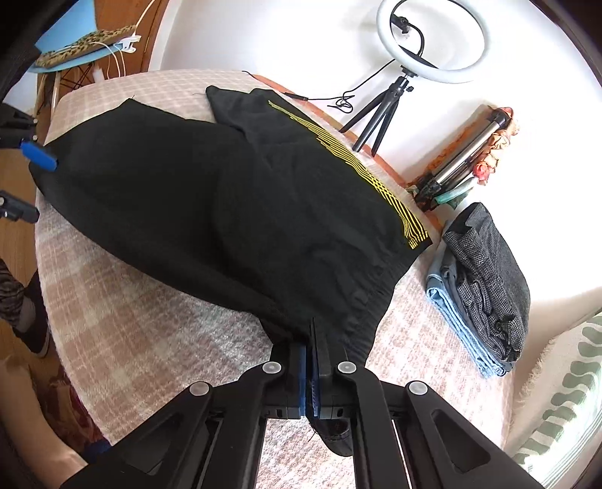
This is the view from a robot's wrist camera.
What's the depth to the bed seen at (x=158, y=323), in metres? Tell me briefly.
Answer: The camera is separated from the bed seen at (x=158, y=323) by 0.132 m.
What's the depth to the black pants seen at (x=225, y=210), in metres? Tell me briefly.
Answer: The camera is separated from the black pants seen at (x=225, y=210) by 0.193 m.
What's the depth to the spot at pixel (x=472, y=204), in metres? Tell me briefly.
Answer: The camera is separated from the spot at pixel (x=472, y=204) by 0.366 m.
